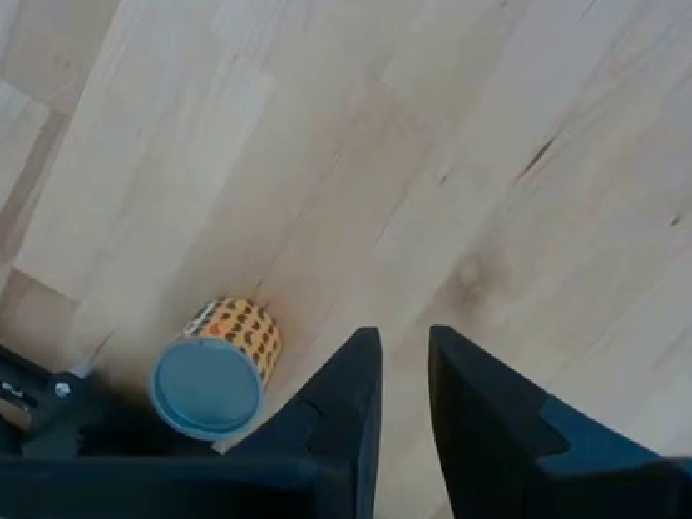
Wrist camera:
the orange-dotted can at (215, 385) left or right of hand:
Left
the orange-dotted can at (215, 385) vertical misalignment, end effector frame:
Down 11.2 centimeters
